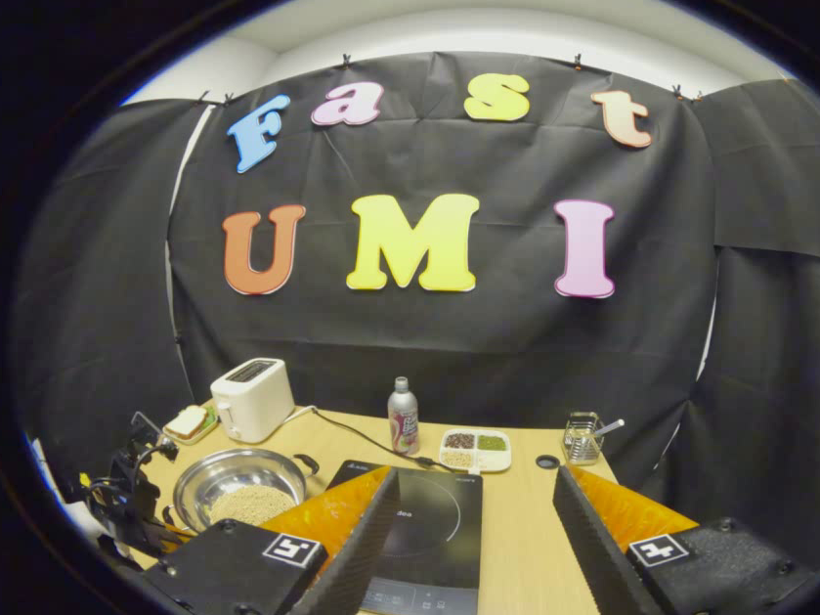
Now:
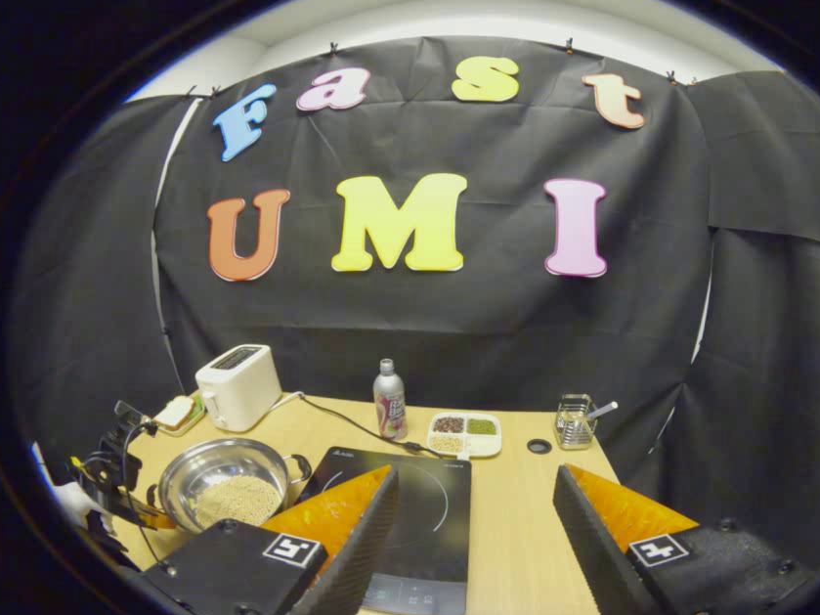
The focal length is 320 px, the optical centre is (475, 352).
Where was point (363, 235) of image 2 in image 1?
[377, 253]
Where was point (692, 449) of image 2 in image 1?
[696, 464]
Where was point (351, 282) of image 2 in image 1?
[365, 299]
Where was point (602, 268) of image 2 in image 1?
[610, 289]
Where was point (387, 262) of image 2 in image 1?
[401, 281]
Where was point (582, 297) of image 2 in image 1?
[591, 317]
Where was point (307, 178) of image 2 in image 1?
[322, 194]
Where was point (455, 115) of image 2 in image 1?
[468, 135]
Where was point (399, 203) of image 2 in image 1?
[413, 223]
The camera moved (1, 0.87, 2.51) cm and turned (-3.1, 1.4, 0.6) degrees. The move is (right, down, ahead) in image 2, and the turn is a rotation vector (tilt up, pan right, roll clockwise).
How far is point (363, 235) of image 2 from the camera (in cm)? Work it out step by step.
Match in image 1: (377, 253)
Lens distortion: too large to triangulate
Depth by eye ≈ 75.7 cm
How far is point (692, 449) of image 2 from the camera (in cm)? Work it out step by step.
Match in image 1: (696, 464)
Lens distortion: too large to triangulate
Depth by eye ≈ 76.4 cm
